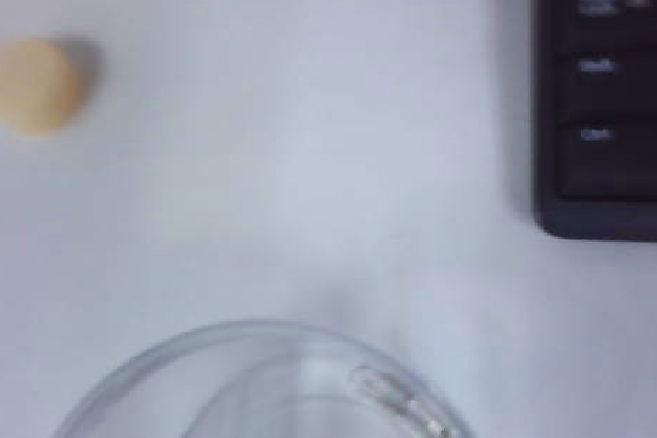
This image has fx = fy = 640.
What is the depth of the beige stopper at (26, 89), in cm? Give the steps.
Physical span ~ 3.2 cm
Endpoints: (3, 120), (58, 49)
Span in the image = sqrt((58 - 3)**2 + (120 - 49)**2) = 90 px
Depth = focal length * physical span / span in the image = 640 * 3.2 / 90 = 22.8 cm
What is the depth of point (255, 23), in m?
0.217
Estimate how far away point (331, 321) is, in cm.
19.2
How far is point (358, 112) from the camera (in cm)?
20.4
